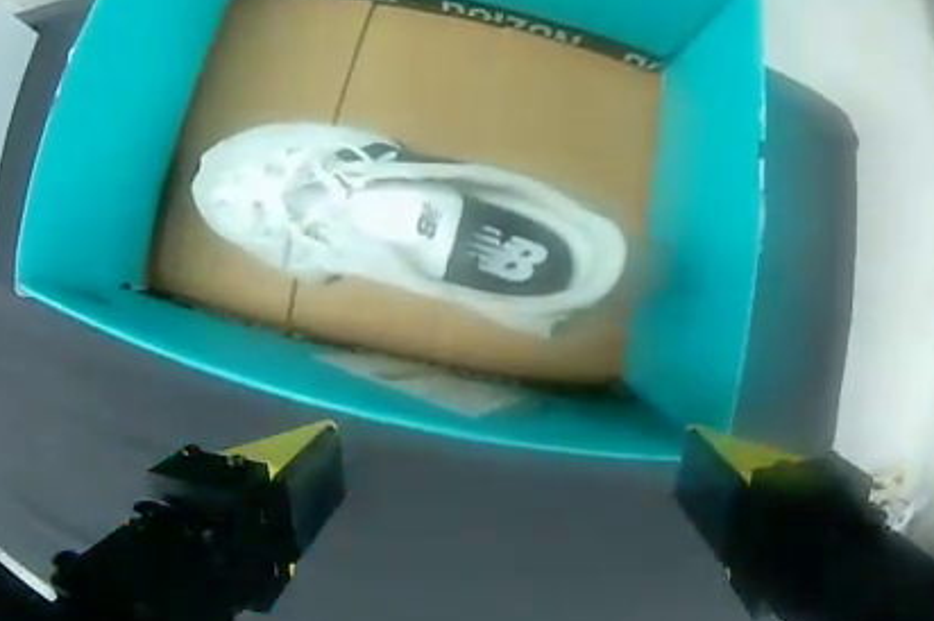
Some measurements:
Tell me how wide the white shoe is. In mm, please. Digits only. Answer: 73
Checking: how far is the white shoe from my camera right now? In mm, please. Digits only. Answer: 255
